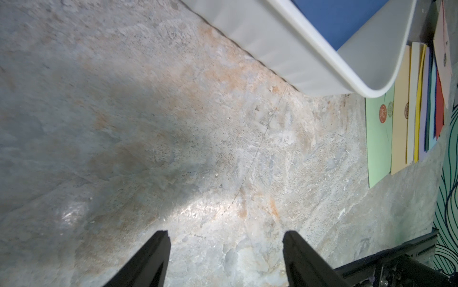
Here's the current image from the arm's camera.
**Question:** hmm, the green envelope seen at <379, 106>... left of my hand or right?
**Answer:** right

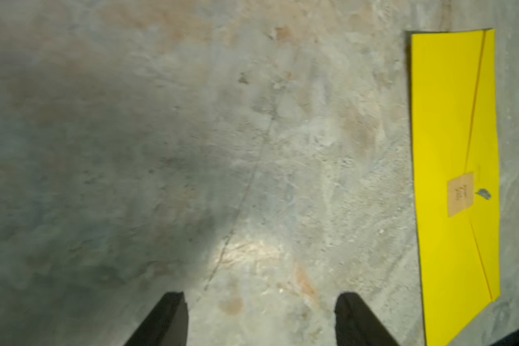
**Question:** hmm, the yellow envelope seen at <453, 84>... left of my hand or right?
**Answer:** right

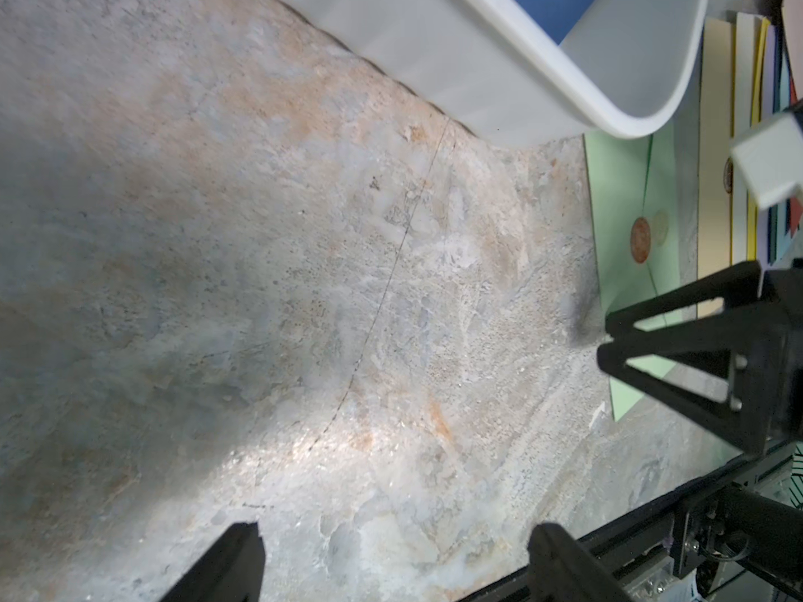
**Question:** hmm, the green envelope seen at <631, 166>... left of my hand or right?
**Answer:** right

